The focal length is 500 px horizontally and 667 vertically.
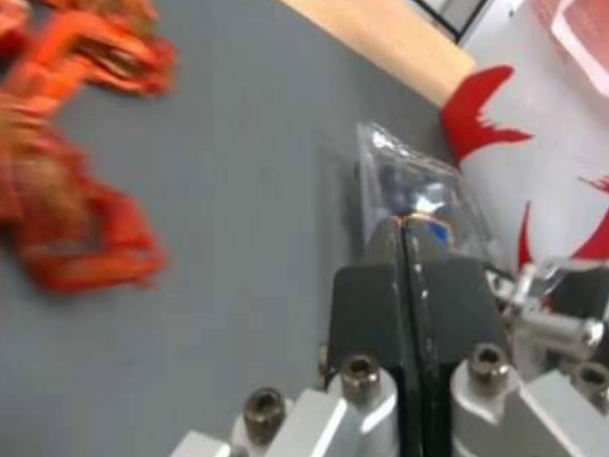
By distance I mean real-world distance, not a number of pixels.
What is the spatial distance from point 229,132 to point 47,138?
0.13 meters

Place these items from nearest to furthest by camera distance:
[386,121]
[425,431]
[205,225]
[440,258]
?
[425,431] → [440,258] → [205,225] → [386,121]

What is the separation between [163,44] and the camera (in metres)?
0.29

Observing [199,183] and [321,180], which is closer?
[199,183]

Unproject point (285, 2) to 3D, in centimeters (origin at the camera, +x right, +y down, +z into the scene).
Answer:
(-1.8, -16.6, 48.0)

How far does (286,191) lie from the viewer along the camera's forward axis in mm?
324

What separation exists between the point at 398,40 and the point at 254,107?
1.152 ft

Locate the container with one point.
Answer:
(410, 182)

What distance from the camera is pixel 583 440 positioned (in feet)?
0.21

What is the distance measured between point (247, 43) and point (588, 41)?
0.28 meters

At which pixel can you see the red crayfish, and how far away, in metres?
(6, 136), 0.193 metres

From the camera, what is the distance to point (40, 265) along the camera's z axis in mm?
195

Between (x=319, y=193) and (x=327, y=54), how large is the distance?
16.8 centimetres

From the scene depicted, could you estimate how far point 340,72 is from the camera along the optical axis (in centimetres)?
47.3

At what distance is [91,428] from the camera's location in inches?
7.33

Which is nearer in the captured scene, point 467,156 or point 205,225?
point 205,225

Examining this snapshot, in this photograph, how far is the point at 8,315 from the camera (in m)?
0.19

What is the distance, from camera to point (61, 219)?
0.646 ft

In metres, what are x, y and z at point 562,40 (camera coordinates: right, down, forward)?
(0.227, -0.125, 0.408)
